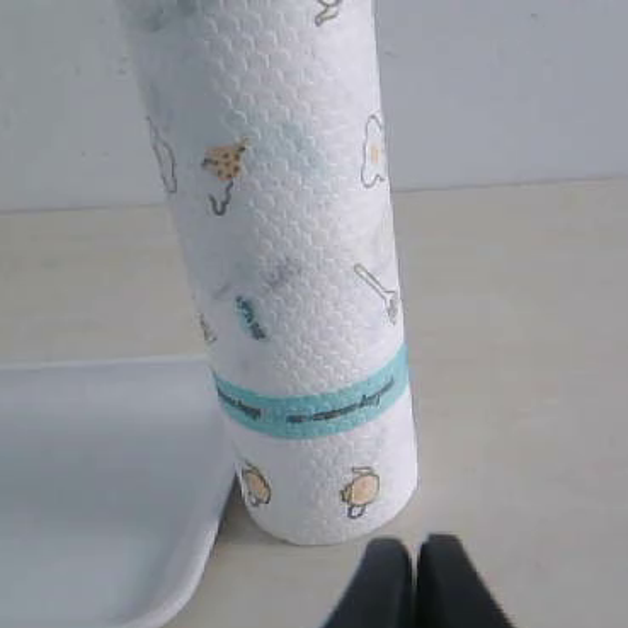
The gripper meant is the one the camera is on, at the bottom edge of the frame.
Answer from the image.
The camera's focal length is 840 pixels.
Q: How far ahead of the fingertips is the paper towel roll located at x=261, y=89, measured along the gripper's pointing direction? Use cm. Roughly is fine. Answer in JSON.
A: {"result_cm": 17}
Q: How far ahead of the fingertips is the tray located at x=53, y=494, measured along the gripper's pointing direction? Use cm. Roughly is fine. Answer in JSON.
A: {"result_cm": 26}
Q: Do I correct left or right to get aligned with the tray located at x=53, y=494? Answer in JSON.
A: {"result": "left"}
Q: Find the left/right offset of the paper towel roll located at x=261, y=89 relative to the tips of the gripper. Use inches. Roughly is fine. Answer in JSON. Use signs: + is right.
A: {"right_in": -2}
